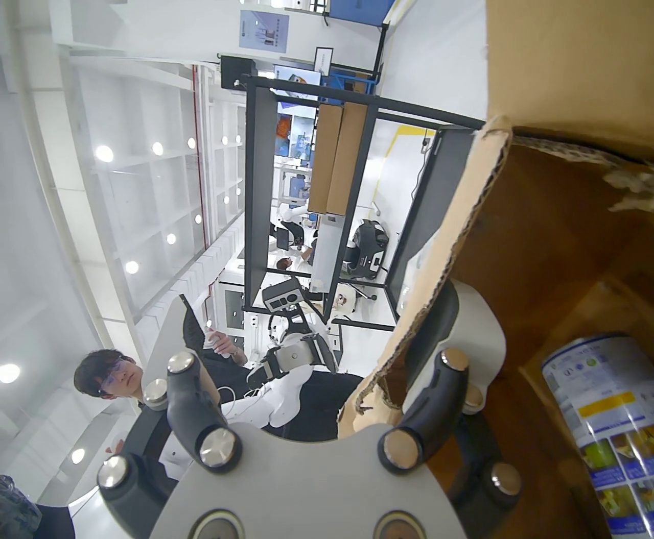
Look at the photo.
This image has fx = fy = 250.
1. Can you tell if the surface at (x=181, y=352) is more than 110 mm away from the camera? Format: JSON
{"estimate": false}
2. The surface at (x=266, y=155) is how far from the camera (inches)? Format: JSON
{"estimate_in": 33}
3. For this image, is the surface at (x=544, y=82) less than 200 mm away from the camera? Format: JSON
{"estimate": true}
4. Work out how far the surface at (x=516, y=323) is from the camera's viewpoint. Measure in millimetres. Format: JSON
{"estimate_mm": 222}
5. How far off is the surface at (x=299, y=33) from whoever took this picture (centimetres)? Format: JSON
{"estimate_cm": 293}
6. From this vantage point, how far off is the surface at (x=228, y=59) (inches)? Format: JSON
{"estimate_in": 121}
